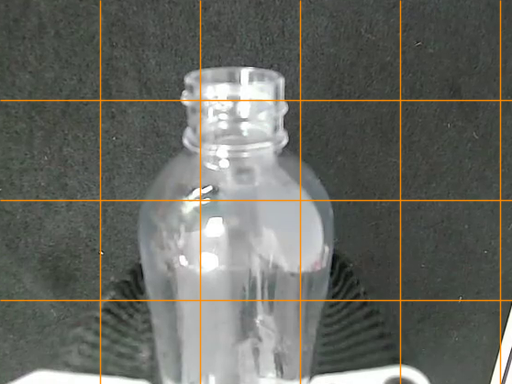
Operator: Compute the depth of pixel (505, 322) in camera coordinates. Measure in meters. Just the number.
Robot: 0.223
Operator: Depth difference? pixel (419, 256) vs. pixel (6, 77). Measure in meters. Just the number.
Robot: 0.039
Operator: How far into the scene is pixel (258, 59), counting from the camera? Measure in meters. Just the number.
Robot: 0.179
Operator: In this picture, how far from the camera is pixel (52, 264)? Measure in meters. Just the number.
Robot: 0.189
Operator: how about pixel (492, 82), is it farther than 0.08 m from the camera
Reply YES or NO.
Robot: YES
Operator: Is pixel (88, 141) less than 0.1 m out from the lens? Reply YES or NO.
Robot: NO
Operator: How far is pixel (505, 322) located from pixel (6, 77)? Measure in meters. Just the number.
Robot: 0.267
